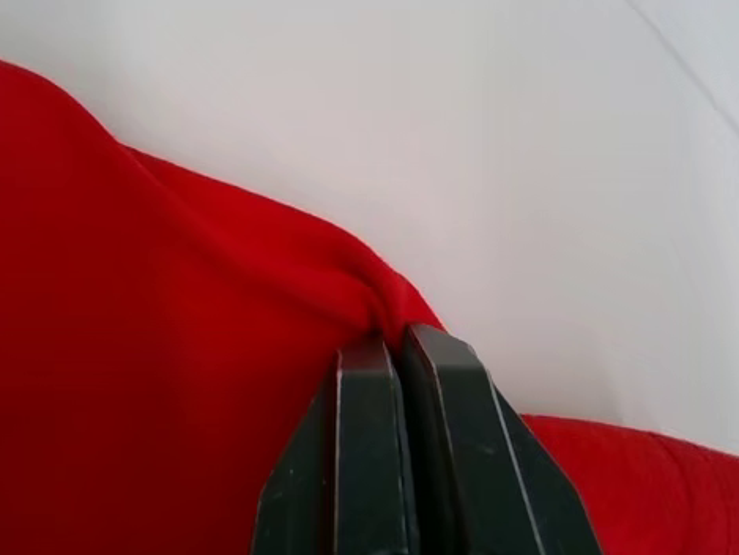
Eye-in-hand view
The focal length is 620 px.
Operator: Between the spot at pixel [441, 499] and the spot at pixel [360, 254], how much farther out is the latter?
(A) 40 mm
(B) 19 mm
(C) 84 mm
Robot: (A) 40 mm
Operator: The spot at pixel [345, 439] and the spot at pixel [451, 248]: which of them is farther from the lens?
(A) the spot at pixel [451, 248]
(B) the spot at pixel [345, 439]
Robot: (A) the spot at pixel [451, 248]
Operator: Let me know the depth of the spot at pixel [344, 445].
(A) 122 mm
(B) 64 mm
Robot: (B) 64 mm
